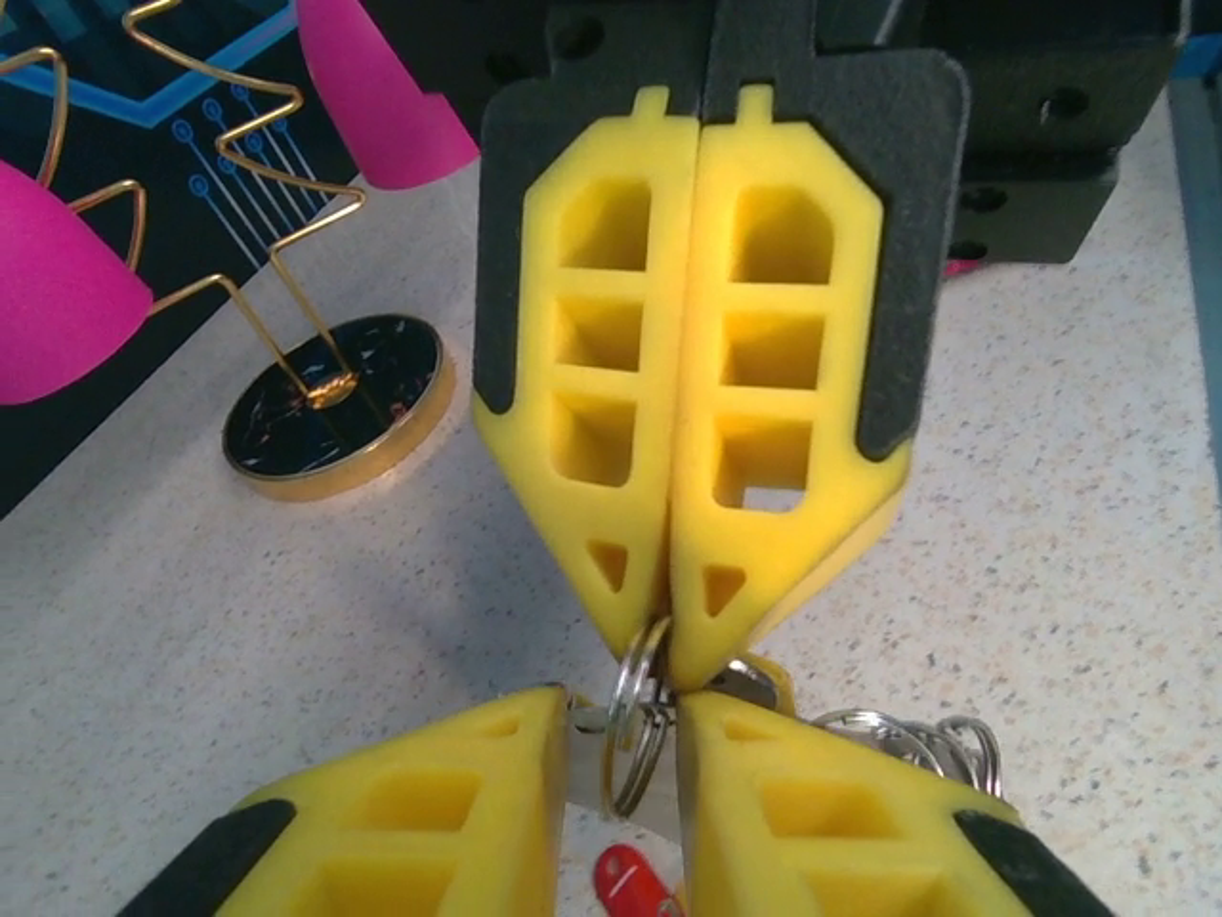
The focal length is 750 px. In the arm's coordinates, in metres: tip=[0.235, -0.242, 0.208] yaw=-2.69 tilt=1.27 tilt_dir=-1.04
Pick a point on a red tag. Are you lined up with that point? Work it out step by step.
Red tag: at (631, 889)
Where the gripper would land if lowered vertically: below the image
Offset right in the image: about -0.048 m
Offset up in the image: about 0.032 m
Image right, in the arm's axes = (cos(yaw), sin(yaw)) = (cos(-2.69), sin(-2.69)) = (-0.900, -0.436)
Image up, in the arm's axes = (-sin(yaw), cos(yaw)) = (0.436, -0.900)
Move = offset right * image right + offset up * image up = -0.048 * (-0.900, -0.436) + 0.032 * (0.436, -0.900) = (0.057, -0.008) m
Goal = tip + move = (0.235, -0.242) + (0.057, -0.008) = (0.292, -0.250) m
Length of the move = sqrt(0.057^2 + (-0.008)^2) = 0.058 m
Lined up (within 0.02 m)? 0.058 >= 0.02, so no
